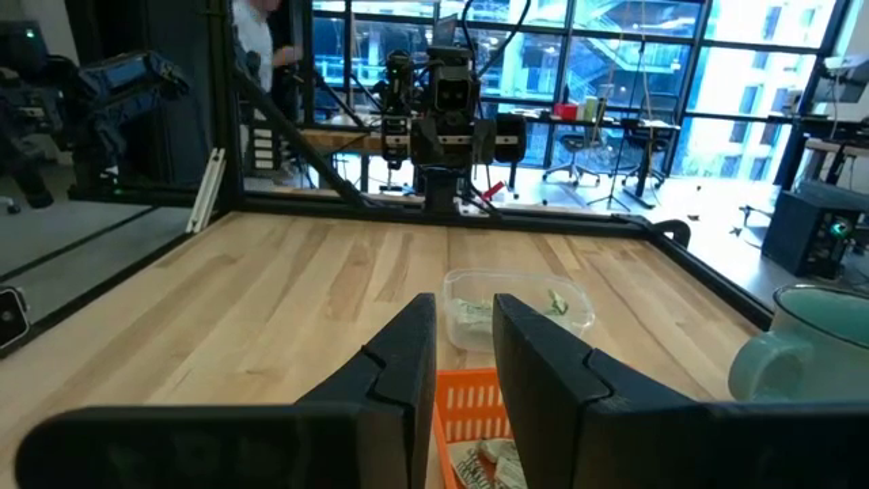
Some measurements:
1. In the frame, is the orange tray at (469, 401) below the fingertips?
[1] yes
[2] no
[1] yes
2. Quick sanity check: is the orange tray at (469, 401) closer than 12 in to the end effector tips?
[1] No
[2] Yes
[2] Yes
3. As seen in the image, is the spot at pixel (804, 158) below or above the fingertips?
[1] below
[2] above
[2] above
